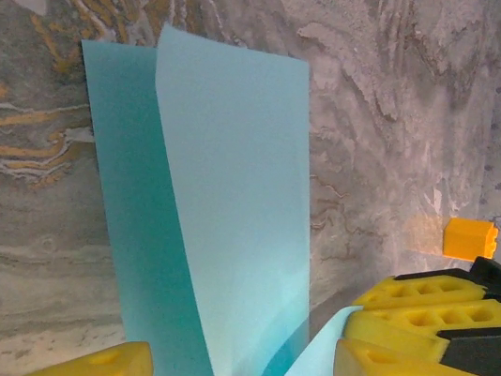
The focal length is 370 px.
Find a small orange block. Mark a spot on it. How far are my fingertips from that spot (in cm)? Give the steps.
Where the fingertips would meet: at (241, 361), depth ~ 9.3 cm
Small orange block: at (470, 238), depth ~ 36.6 cm
Ahead = object depth - fingertip depth = 36.6 - 9.3 = 27.3 cm
Right of the fingertips ~ 23.4 cm
Down from the fingertips ~ -1.9 cm
Straight-line distance = sqrt(ahead**2 + right**2 + down**2) = sqrt(27.3**2 + 23.4**2 + (-1.9)**2) = 36.0 cm
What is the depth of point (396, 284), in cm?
18.4
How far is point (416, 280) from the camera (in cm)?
18.4
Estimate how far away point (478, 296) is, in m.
0.166
